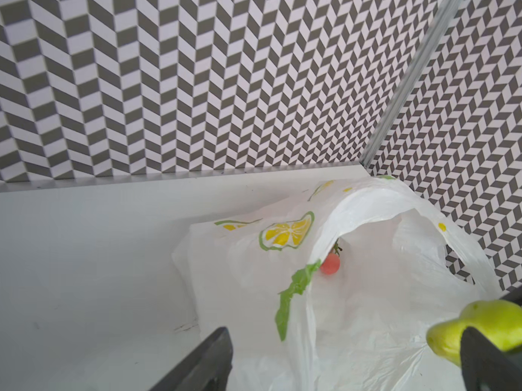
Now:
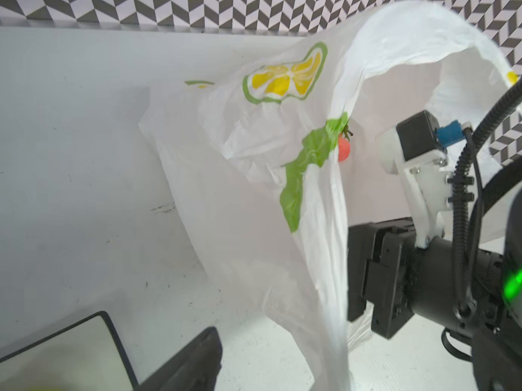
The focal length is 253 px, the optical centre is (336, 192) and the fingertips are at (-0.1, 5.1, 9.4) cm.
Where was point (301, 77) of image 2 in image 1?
[297, 232]
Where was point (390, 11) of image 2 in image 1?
[354, 196]
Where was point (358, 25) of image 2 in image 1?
[333, 205]
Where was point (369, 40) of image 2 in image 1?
[340, 214]
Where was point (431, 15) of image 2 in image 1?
[382, 194]
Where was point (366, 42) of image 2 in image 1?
[338, 215]
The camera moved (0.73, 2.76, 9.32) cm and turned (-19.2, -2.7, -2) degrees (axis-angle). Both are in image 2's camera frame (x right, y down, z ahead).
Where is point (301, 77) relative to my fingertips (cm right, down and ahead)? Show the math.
Match in image 1: (297, 232)
Lens distortion: small, but non-square pixels can throw off triangulation
Estimated depth ≈ 14.8 cm
Right of the camera ≈ -2.1 cm
Down from the camera ≈ -6.3 cm
From the fingertips = (right, down, depth) − fingertips = (-2.1, -6.3, 14.8) − (-0.1, 5.1, 9.4) = (-2.0, -11.4, 5.4) cm
Between the fingers? no
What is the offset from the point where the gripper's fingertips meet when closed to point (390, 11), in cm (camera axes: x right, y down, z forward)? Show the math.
Match in image 1: (354, 196)
Lens distortion: small, but non-square pixels can throw off triangulation
Estimated depth ≈ 15.9 cm
Right of the camera ≈ 3.4 cm
Down from the camera ≈ -10.7 cm
From the fingertips = (right, down, depth) − fingertips = (3.4, -10.7, 15.9) − (-0.1, 5.1, 9.4) = (3.5, -15.8, 6.5) cm
Between the fingers? no
